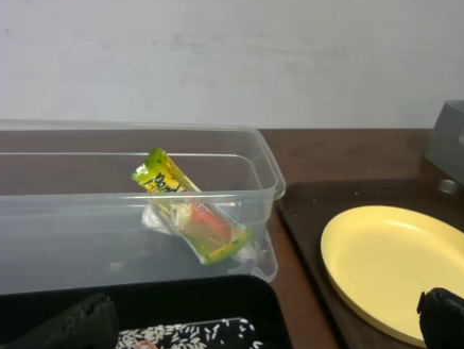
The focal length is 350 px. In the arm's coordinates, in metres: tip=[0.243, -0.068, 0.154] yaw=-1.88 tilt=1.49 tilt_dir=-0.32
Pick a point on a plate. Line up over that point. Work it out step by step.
Plate: at (396, 254)
Where the gripper would land: below the picture
Offset right in the picture ≈ 0.162 m
Offset up in the picture ≈ 0.216 m
Picture right, in the arm's axes = (cos(yaw), sin(yaw)) = (cos(-1.88), sin(-1.88)) = (-0.304, -0.953)
Picture up, in the arm's axes = (-sin(yaw), cos(yaw)) = (0.953, -0.304)
Move = offset right × picture right + offset up × picture up = 0.162 × (-0.304, -0.953) + 0.216 × (0.953, -0.304) = (0.157, -0.220) m
Target = tip + move = (0.243, -0.068) + (0.157, -0.220) = (0.400, -0.288) m
Distance to move = √(0.157² + (-0.220)²) = 0.270 m
Lined up before the move (within 0.02 m)? 0.270 ≥ 0.02, so no
